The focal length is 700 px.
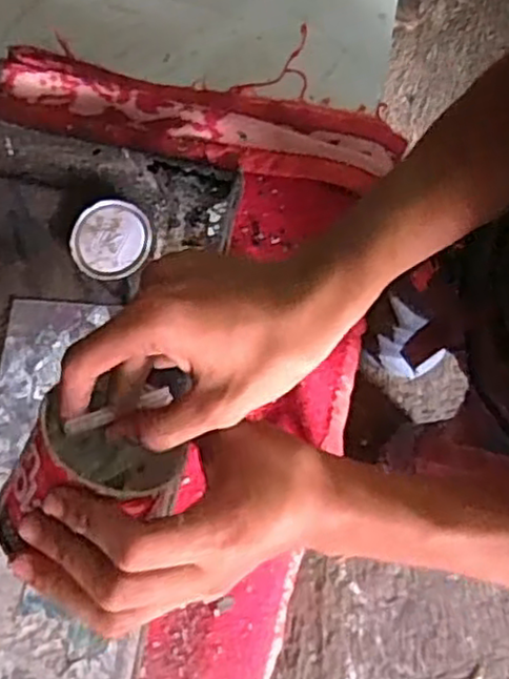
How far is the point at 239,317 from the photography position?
1.060 ft

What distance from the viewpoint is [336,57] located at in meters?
0.764

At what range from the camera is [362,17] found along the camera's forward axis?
0.770 metres

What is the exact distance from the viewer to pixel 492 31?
1449 mm

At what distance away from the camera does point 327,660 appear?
1352mm

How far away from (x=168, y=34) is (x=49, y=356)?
387 mm

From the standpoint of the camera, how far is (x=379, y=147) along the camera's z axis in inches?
29.00

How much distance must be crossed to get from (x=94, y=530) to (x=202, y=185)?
41.2cm

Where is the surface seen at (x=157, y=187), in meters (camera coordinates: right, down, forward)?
(-0.093, -0.150, 0.663)

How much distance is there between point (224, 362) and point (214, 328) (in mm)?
17

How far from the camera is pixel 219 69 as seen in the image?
29.95 inches

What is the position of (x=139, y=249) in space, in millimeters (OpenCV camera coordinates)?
(-106, -89, 653)

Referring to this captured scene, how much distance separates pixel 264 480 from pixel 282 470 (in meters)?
0.013

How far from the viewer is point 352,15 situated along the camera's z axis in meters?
0.770

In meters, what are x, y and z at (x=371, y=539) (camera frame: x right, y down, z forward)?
(0.061, 0.095, 0.398)

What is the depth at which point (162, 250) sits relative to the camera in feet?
2.158

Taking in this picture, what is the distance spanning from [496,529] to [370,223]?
0.547 ft

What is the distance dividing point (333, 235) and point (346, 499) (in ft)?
0.438
